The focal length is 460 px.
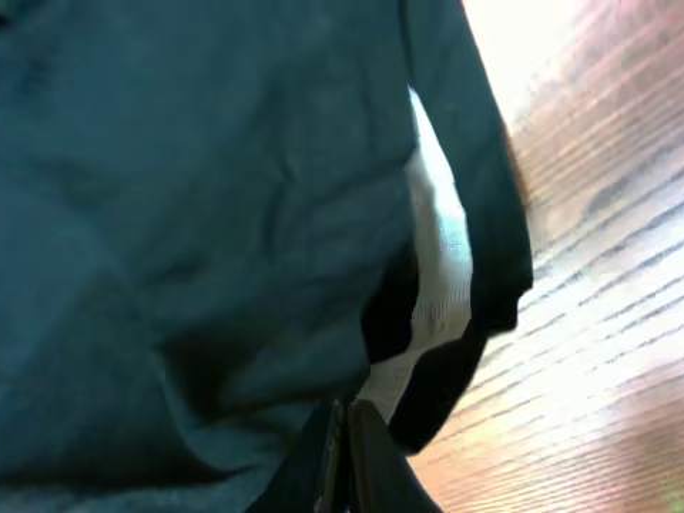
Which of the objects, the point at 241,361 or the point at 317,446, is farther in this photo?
the point at 241,361

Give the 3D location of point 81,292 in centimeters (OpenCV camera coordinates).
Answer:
(-15.0, 2.1, 26.6)

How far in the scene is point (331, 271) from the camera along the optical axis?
0.727 feet

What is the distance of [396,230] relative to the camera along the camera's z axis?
20.6 centimetres

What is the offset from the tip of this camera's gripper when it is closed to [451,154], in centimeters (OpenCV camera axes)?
(4.4, -7.6, 9.1)

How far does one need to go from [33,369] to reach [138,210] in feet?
0.48

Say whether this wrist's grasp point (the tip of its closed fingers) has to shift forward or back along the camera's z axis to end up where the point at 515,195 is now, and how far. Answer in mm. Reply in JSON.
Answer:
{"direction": "forward", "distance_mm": 88}

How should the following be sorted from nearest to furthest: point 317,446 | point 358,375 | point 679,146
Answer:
1. point 317,446
2. point 679,146
3. point 358,375

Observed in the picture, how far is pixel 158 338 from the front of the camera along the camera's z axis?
26.5 cm

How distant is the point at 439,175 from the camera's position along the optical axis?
0.627 feet

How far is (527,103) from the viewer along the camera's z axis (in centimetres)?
16.5

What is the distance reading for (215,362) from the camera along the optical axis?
0.26 meters

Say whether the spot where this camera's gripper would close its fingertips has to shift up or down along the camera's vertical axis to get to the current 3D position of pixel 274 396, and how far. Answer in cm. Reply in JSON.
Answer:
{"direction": "down", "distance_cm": 4.3}

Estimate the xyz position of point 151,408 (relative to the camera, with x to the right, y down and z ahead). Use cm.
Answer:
(-11.8, 9.4, 28.5)

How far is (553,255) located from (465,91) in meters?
0.07

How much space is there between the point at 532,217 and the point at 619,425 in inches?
4.28

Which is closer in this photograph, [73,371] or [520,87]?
[520,87]

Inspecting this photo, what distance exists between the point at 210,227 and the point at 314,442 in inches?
6.95

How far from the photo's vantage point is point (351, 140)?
0.644 ft

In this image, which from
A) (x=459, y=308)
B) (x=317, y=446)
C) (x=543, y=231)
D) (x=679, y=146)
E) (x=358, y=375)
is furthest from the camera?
(x=358, y=375)

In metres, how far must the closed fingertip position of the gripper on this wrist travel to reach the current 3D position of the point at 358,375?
0.15

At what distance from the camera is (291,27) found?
0.18 metres

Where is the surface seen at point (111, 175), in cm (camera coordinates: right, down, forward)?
(-11.7, -4.1, 23.5)

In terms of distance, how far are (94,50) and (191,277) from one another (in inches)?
4.64

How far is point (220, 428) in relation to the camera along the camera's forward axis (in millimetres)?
274

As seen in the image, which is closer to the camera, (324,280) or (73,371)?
(324,280)

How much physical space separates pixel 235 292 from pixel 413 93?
0.13m
